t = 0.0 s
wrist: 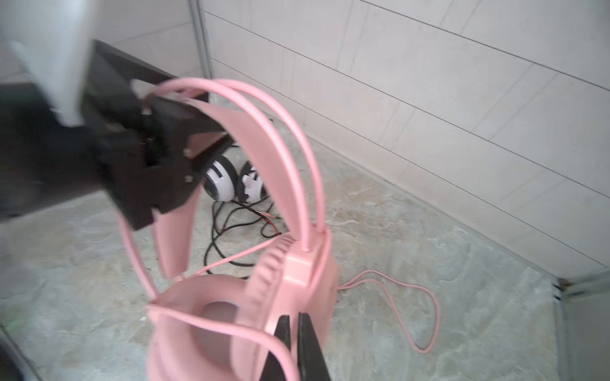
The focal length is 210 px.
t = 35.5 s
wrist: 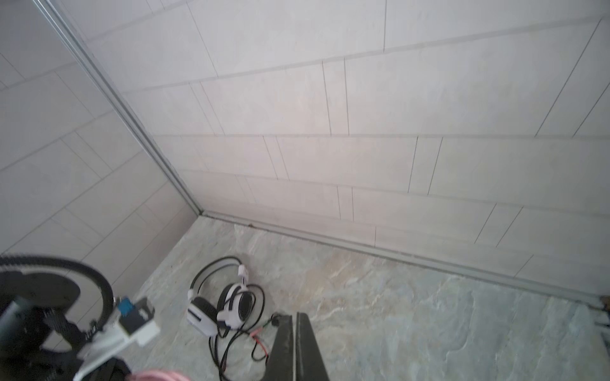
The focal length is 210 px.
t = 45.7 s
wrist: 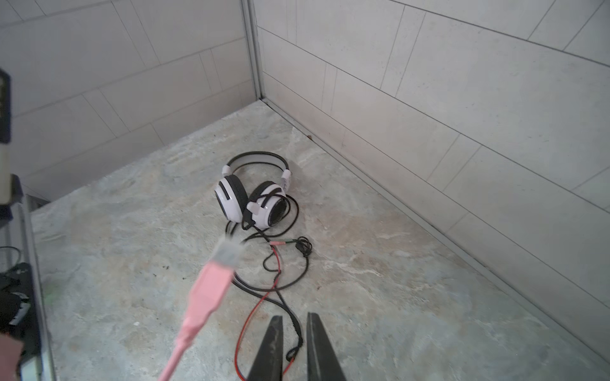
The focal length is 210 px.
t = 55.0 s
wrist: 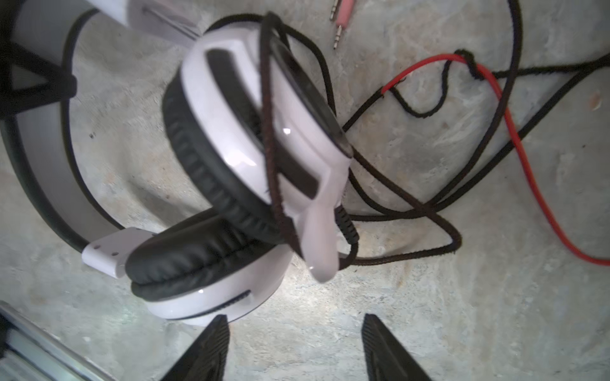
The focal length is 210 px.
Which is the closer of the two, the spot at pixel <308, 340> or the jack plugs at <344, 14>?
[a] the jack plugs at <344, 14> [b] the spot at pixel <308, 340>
a
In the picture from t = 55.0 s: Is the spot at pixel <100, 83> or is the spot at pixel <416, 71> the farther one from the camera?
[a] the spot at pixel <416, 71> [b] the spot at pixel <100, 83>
b
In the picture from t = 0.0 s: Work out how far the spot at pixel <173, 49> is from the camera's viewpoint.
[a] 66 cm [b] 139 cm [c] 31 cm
a
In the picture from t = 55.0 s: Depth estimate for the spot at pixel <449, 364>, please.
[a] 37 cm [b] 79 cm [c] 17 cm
c
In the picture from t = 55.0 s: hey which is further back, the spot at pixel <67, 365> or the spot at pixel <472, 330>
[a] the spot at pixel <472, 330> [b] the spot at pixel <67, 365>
b
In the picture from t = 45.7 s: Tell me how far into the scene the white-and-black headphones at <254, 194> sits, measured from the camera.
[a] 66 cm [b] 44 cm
b
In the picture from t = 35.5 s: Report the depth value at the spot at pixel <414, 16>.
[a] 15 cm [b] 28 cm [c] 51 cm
b
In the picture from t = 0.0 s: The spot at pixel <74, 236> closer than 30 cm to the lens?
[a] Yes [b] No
b
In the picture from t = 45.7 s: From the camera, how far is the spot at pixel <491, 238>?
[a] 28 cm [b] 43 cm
b
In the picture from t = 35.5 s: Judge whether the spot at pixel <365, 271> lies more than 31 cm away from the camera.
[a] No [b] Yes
b
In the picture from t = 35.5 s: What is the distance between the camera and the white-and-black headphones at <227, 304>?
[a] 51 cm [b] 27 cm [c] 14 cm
a
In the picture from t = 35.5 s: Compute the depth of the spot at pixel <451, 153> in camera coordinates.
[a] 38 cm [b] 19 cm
a
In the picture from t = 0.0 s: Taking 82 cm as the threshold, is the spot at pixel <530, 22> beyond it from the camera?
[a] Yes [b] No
b
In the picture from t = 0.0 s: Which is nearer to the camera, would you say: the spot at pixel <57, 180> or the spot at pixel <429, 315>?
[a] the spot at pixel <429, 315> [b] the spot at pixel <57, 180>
b
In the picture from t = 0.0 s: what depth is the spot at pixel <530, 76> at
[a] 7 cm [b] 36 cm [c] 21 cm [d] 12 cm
b
